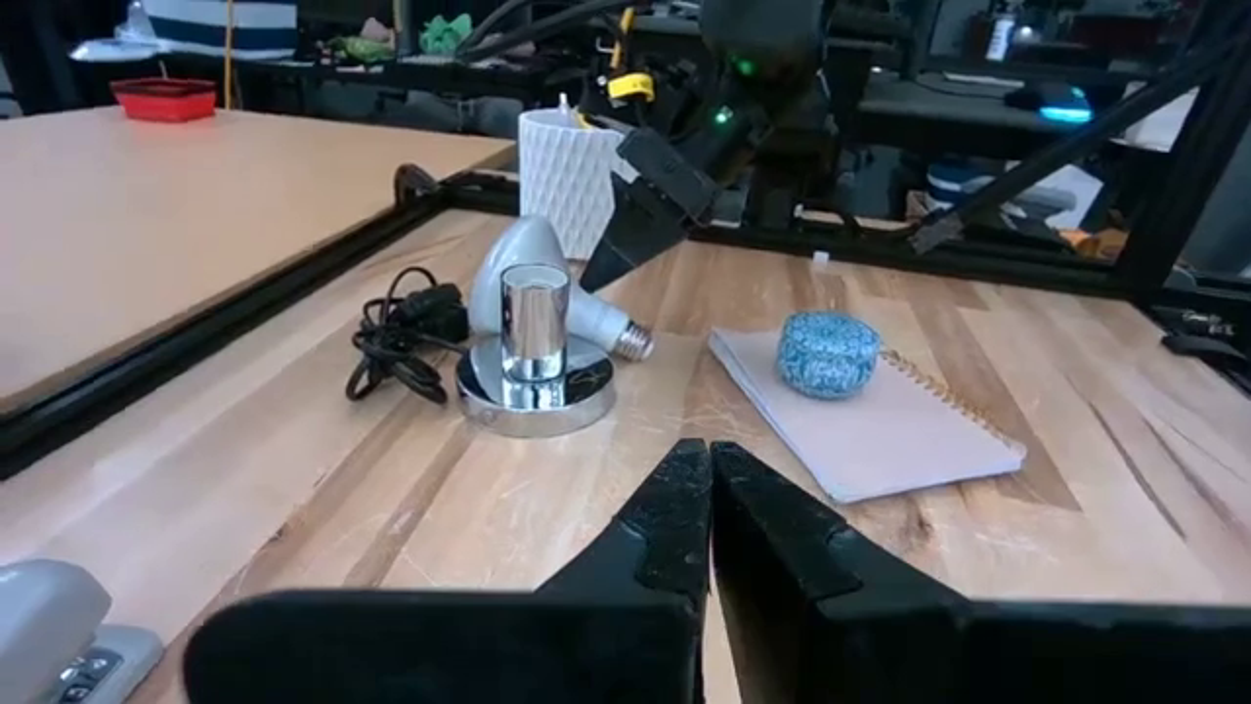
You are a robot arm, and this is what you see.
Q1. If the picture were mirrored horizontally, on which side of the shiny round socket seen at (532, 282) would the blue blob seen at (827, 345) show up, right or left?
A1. left

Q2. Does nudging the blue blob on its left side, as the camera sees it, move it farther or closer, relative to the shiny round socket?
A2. farther

